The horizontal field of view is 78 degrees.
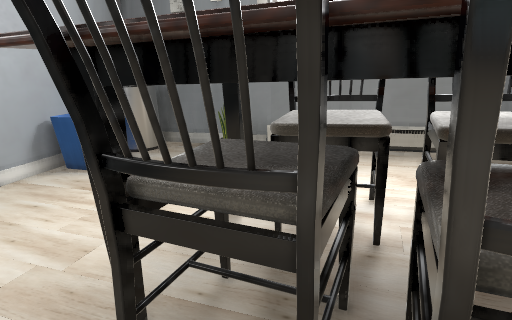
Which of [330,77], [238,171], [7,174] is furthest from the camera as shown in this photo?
[7,174]

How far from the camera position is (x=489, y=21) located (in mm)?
207

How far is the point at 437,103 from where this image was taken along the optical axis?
2332 mm

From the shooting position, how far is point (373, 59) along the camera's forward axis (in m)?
0.47

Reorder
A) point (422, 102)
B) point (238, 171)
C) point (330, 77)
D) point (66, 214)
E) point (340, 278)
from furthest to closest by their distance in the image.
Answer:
1. point (422, 102)
2. point (66, 214)
3. point (340, 278)
4. point (330, 77)
5. point (238, 171)

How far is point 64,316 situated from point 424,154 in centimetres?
147.2

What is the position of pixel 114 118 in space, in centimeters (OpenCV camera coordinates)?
(-23.0, -6.8, 51.7)

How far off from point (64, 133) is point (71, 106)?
207.1cm

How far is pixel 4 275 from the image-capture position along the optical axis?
44.92 inches

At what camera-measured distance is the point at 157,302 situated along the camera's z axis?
0.97 metres

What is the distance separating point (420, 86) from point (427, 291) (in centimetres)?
215.5

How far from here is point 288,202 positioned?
0.50 metres

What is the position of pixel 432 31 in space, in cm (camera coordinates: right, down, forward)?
(24.5, -17.8, 44.0)

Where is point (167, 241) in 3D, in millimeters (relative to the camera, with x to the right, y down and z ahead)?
(-163, 150, 584)

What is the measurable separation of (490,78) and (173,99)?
343 millimetres

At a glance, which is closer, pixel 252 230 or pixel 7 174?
pixel 252 230

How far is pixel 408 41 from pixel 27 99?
2.56 m

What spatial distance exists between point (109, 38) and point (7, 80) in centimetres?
213.9

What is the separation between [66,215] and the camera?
5.284ft

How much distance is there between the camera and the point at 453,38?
43.4 centimetres

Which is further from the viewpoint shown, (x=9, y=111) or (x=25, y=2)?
(x=9, y=111)

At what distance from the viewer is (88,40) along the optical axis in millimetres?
535

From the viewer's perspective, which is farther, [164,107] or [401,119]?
[164,107]
